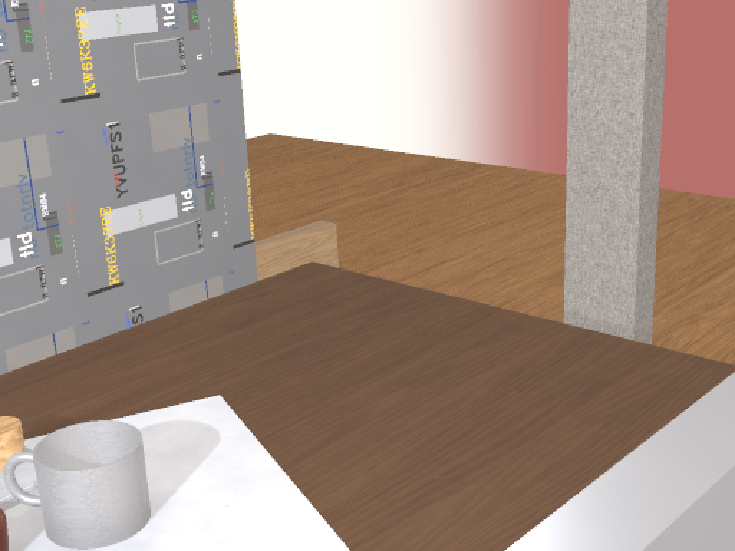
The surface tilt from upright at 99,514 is 0 degrees.
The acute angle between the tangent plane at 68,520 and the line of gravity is 1 degree.
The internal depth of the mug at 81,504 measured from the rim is 7.1 cm.
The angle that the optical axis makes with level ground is 19 degrees.
